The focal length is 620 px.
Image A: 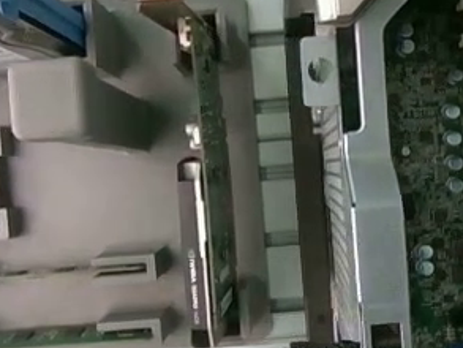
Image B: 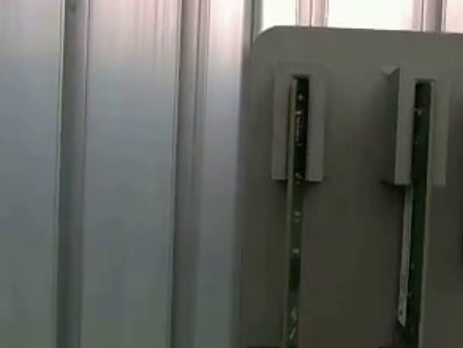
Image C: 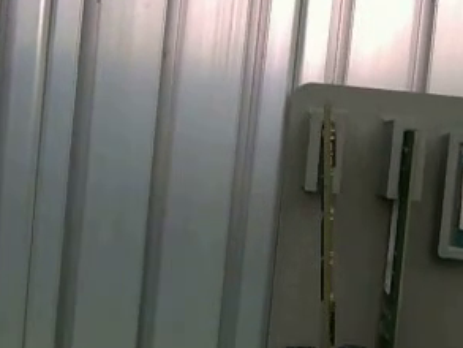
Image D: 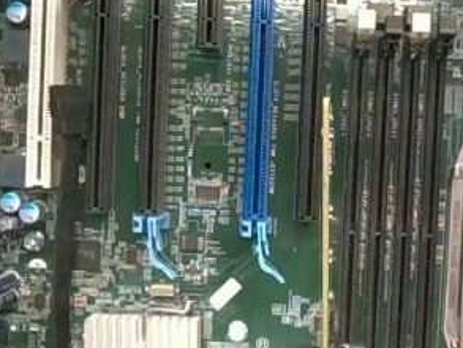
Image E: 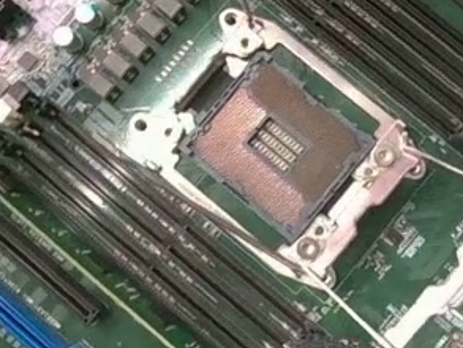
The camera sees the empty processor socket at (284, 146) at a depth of 9.7 in.
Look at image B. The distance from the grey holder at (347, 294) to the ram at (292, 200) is 1.6 in.
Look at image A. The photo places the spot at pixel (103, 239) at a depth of 14.6 in.
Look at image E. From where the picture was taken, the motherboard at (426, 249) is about 9.4 in away.
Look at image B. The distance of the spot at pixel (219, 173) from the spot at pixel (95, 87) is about 2.0 in.
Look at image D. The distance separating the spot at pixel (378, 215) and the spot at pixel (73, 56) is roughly 5.3 in.
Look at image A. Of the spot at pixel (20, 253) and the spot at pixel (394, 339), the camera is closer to the spot at pixel (394, 339).
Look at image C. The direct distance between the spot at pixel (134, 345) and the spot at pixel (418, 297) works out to 5.5 in.
